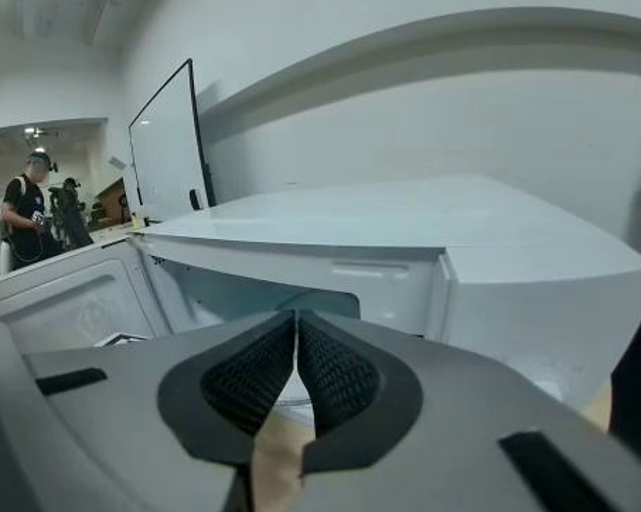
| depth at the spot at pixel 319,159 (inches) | 34.4 |
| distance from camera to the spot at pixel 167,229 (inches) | 8.5 |
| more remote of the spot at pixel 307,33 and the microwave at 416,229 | spot at pixel 307,33 |
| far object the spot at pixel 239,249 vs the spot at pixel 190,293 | spot at pixel 190,293 |
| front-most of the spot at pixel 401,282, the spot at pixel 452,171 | spot at pixel 401,282 |
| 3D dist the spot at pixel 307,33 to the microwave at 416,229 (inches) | 34.8 |
